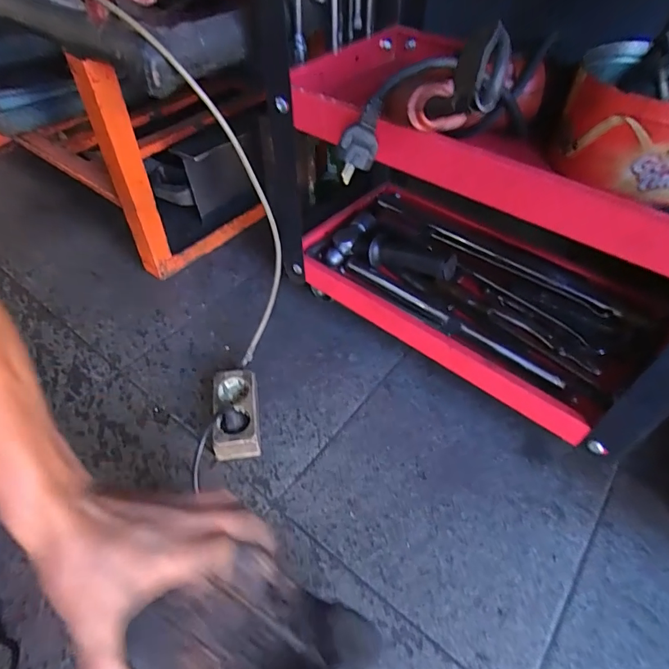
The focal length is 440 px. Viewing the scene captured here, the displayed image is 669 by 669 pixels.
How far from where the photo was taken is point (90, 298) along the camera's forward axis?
0.721 meters

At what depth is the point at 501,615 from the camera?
0.440 metres

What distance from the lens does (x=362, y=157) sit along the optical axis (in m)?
0.399

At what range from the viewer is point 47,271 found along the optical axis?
74.7 cm

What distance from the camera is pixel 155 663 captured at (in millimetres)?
283

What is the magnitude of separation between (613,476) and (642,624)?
0.155m

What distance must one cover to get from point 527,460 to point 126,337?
1.902 ft

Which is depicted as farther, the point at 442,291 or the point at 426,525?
the point at 442,291

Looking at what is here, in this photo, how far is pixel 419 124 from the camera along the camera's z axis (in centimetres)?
33.3

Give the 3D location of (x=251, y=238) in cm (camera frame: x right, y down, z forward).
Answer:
(-15.4, -17.6, 81.3)

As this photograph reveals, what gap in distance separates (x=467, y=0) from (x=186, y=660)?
32.40 inches

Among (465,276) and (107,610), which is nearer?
(107,610)

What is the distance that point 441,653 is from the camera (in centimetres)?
42.0

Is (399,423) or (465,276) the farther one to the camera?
(465,276)

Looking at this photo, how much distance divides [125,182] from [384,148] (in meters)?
0.381

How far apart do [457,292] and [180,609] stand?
0.478 m

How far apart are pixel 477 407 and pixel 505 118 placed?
34.5cm

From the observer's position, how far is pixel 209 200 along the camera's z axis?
0.815 m

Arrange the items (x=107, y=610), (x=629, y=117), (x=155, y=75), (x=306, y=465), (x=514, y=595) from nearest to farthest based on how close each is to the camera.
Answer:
(x=107, y=610), (x=629, y=117), (x=155, y=75), (x=514, y=595), (x=306, y=465)

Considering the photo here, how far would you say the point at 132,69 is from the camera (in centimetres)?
41.9

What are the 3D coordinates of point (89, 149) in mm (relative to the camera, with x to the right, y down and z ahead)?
(-442, -333, 798)

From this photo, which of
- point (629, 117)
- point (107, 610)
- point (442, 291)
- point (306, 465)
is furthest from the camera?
point (442, 291)

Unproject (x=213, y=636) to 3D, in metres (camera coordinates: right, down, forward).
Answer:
(-0.086, 0.216, 0.316)
